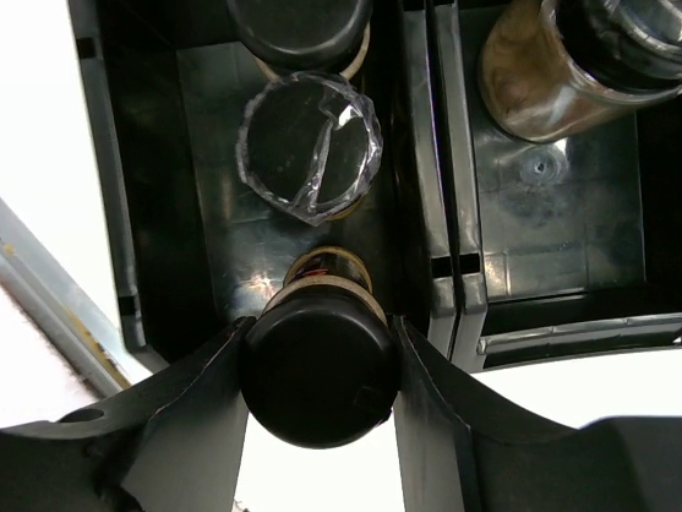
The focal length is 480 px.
Now find how far the spot at pixel 309,64 is from the spot at pixel 468,320. Report lengths in centimeters.
=> 9.9
Less than 10 cm between the lens and the spot at pixel 309,64?
=> No.
Checking: how far is the spot at pixel 468,320 from my camera right now? Report lengths in centimeters.
=> 16.8
depth check: the spot at pixel 360,31 vs the spot at pixel 494,276, which is farther
=> spot at pixel 494,276
Please compare the spot at pixel 659,97 and the spot at pixel 21,98 and say which is nearer to the camera.
=> spot at pixel 659,97
Estimate the camera's range to the spot at pixel 396,371. Report lengths in centimeters.
=> 12.4
Distance, the spot at pixel 360,31 to the spot at pixel 21,98? Report lengths in centimeters.
=> 20.0
dist the spot at pixel 659,97 to the spot at pixel 494,276? Report lengths in centimeters.
=> 11.3
